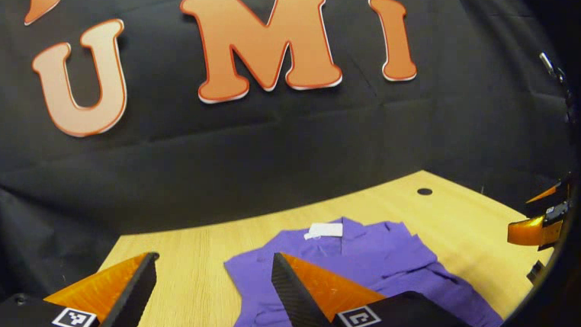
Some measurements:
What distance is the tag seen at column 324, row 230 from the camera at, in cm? 65.6
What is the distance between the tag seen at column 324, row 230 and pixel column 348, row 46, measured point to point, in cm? 58.1
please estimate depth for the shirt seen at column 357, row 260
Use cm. 49.8
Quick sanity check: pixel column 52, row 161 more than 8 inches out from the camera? yes
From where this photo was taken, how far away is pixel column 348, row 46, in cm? 61.4
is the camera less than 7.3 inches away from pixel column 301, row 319 yes
